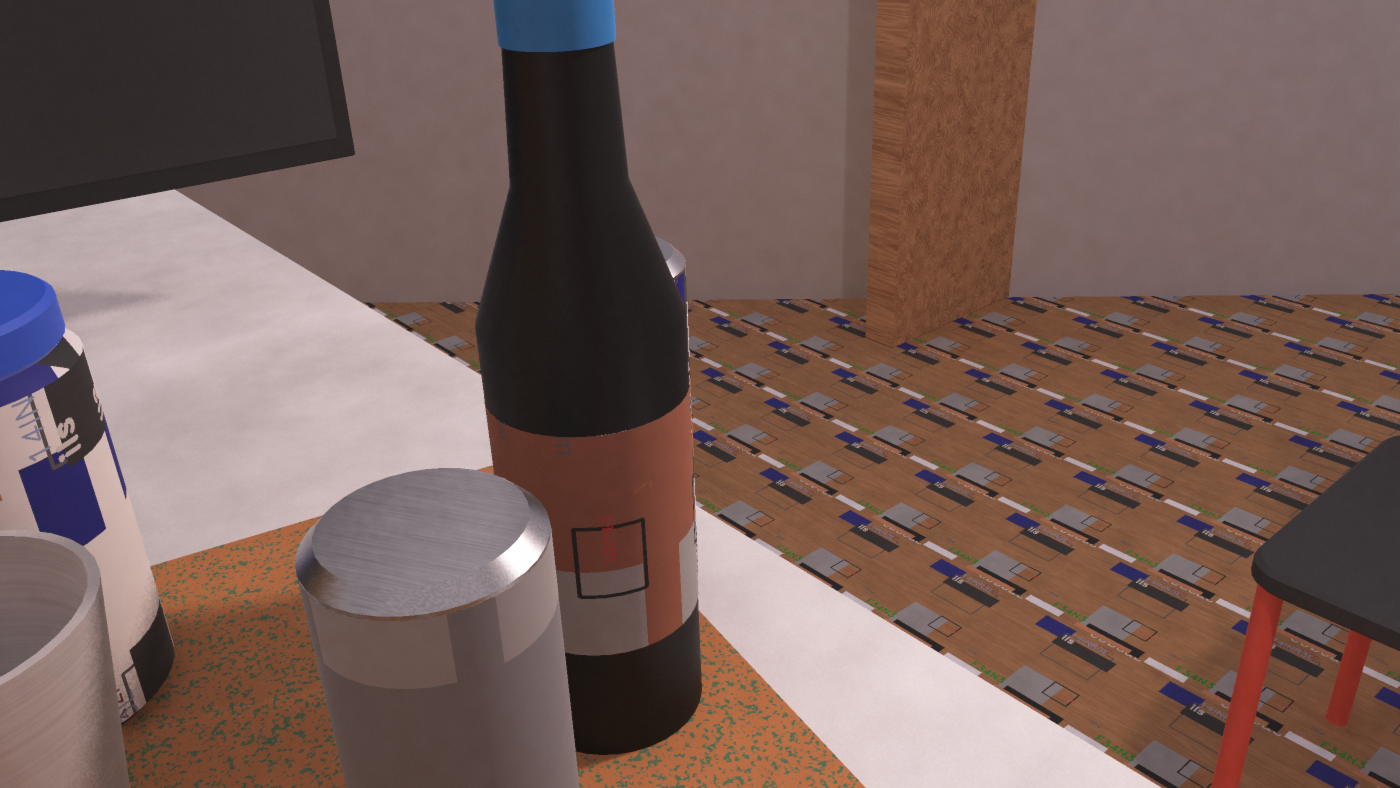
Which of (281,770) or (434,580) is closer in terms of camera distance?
(434,580)

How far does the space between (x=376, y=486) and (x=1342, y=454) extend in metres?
2.458

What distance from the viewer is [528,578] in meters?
0.236

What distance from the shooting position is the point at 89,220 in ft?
2.882

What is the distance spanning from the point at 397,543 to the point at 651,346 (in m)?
0.098

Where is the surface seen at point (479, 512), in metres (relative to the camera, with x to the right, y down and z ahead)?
(-0.047, 0.025, 0.247)

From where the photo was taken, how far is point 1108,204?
294.8cm

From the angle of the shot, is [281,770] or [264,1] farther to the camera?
[264,1]

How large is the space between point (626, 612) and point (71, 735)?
14.7 cm

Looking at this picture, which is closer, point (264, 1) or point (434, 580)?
point (434, 580)

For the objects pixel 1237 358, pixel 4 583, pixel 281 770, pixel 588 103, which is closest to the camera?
pixel 588 103

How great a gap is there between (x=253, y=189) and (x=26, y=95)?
8.753 feet

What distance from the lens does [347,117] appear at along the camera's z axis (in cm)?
65.9

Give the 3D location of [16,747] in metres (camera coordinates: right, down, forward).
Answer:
(-0.163, 0.084, 0.277)

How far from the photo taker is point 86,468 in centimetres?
35.2

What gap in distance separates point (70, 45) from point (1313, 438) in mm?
2397

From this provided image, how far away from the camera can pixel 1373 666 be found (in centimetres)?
175.8

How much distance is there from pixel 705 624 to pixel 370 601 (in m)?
0.214

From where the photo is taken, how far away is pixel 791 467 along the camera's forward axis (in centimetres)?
233.6

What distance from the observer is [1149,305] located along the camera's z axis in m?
2.999

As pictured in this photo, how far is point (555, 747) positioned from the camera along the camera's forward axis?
0.851 ft

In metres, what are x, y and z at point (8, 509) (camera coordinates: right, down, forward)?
(-0.198, 0.033, 0.332)

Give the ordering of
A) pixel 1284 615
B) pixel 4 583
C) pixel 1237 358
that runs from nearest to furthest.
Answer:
pixel 4 583 < pixel 1284 615 < pixel 1237 358
